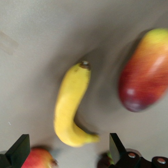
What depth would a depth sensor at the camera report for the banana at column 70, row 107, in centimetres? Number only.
22.1
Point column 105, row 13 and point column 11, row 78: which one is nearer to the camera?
point column 105, row 13
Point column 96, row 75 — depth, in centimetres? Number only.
22.6
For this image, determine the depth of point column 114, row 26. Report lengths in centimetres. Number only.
18.6
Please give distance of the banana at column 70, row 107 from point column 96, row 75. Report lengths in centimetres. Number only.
6.8
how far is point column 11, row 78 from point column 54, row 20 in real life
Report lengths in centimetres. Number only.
11.7
